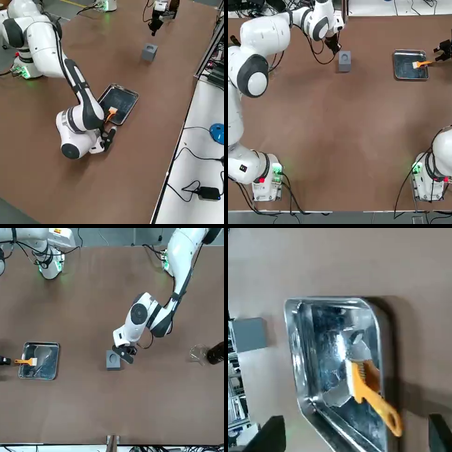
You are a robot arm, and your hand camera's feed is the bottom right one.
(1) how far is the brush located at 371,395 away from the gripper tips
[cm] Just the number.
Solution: 6.3
